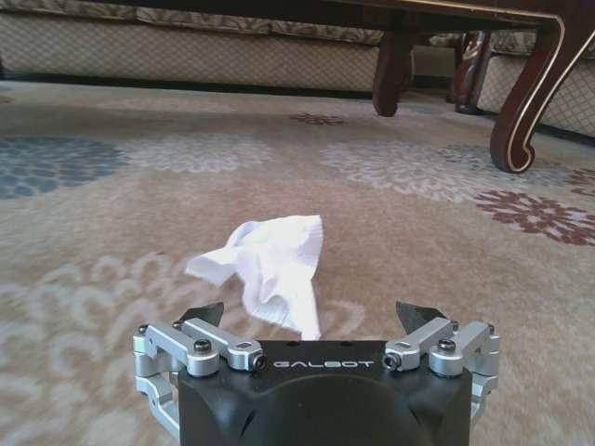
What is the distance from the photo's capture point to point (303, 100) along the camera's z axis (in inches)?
65.41

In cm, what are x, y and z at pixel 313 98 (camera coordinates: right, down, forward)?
(10.0, -60.2, 172.4)

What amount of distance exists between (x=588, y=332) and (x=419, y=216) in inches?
10.29

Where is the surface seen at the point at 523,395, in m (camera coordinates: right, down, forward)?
(0.176, 0.129, 0.274)

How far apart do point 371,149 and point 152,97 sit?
96.7 centimetres

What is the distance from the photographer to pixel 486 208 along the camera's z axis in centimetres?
61.4

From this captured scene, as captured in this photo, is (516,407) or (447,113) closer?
(516,407)

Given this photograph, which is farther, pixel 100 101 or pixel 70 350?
pixel 100 101

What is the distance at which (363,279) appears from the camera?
397 mm

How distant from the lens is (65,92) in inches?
53.81

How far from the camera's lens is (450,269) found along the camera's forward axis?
16.90 inches

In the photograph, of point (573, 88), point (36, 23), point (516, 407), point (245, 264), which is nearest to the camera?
point (516, 407)

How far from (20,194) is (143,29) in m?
1.254

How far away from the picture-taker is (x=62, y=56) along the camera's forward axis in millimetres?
1486

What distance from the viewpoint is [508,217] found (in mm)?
587

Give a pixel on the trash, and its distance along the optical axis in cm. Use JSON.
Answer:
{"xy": [265, 265], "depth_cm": 34.5}

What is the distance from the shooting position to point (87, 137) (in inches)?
32.95

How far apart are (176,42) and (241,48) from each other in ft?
0.905
